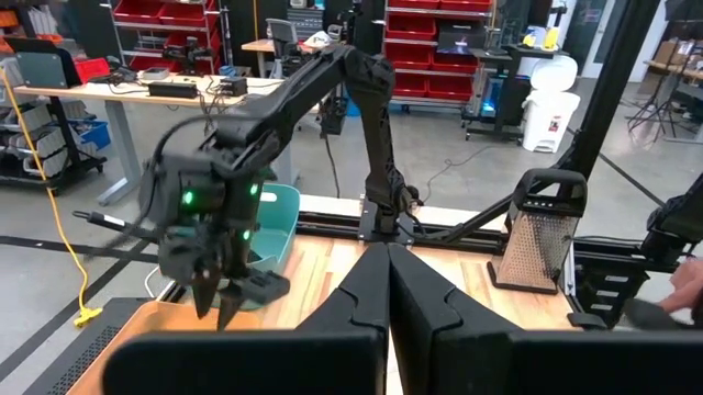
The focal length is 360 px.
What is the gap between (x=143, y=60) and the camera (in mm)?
4588

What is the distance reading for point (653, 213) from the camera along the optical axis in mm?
756

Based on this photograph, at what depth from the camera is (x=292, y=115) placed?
1.439 feet

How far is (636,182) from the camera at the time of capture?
3.101m

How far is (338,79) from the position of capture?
0.491m

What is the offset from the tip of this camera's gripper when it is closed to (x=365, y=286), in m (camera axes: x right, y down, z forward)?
(-0.008, -0.001, -0.034)

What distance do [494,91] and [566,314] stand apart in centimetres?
373.3

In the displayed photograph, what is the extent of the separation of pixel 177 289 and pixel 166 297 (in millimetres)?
23

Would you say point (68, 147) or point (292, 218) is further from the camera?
point (68, 147)

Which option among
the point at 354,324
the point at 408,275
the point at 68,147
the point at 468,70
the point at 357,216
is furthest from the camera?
the point at 468,70

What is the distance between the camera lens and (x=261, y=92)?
2188 millimetres

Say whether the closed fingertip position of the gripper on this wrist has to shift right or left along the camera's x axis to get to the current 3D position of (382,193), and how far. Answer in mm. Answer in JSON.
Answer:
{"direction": "right", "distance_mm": 49}

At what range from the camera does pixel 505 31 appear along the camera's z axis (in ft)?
12.148

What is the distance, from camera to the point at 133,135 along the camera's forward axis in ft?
11.499

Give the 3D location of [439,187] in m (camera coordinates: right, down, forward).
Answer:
(0.698, -0.112, 2.906)

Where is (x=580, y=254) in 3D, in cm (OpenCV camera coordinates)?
(49.7, 11.7, 77.6)

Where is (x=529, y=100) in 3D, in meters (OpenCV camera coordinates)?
(1.744, -0.998, 3.509)

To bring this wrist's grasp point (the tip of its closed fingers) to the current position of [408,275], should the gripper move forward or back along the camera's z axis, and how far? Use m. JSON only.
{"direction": "back", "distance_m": 0.028}

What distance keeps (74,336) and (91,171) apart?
6.031ft

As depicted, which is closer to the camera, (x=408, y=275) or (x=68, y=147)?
(x=408, y=275)

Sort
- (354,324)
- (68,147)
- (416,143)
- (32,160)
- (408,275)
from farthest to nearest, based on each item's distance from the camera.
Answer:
(416,143) → (68,147) → (32,160) → (408,275) → (354,324)

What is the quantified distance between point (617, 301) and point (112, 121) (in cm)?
297.9

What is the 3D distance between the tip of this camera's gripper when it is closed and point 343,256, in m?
0.669

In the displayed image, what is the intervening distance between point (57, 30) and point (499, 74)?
12.947 ft

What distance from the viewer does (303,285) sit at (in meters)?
0.686

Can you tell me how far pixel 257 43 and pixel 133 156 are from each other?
1.996 metres
